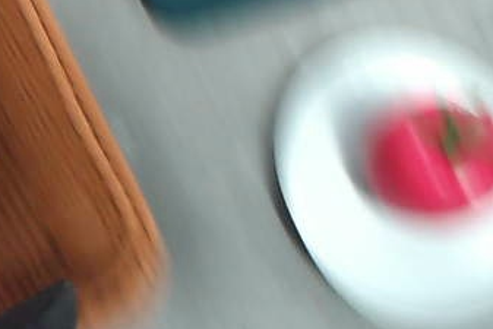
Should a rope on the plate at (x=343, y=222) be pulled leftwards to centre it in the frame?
yes
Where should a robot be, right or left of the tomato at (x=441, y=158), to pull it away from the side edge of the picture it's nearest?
left
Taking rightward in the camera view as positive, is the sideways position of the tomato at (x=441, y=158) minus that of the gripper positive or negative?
positive
